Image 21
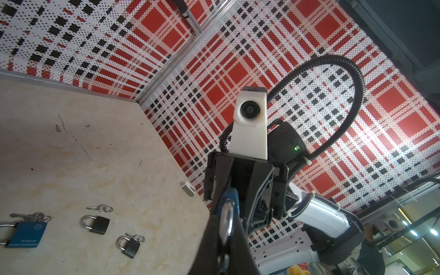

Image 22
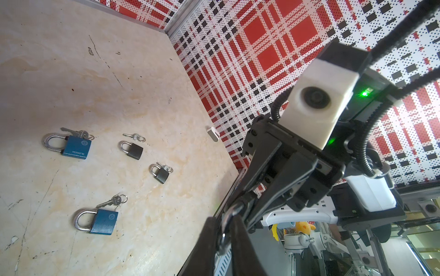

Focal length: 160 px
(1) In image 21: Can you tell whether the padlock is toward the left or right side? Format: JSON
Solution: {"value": "left"}
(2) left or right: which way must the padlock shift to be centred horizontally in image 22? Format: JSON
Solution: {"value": "right"}
